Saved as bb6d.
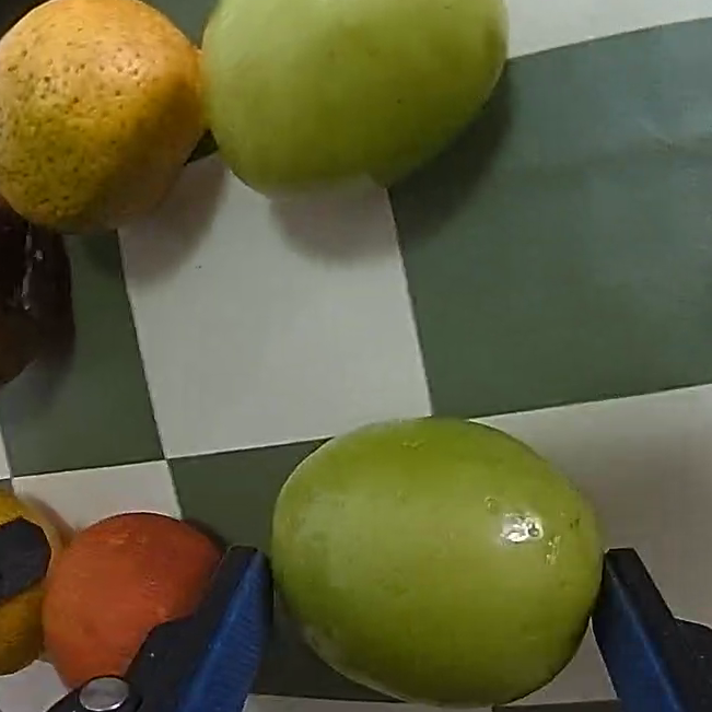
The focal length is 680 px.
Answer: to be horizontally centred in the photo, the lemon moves right.
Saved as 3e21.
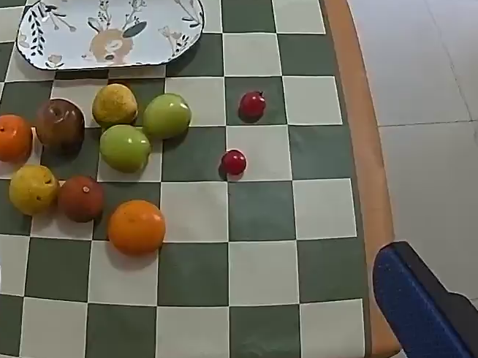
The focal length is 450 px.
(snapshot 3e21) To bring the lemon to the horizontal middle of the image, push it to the right.
